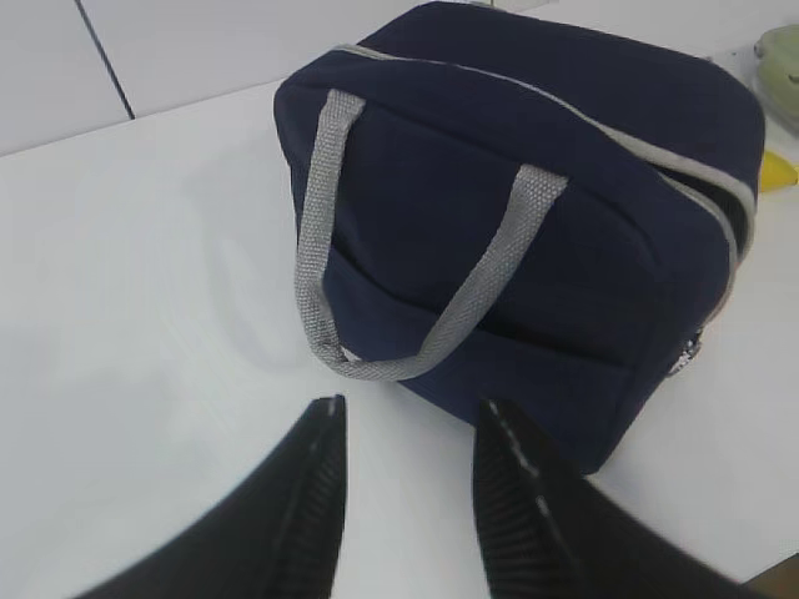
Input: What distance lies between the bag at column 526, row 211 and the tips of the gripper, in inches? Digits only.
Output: 4.9
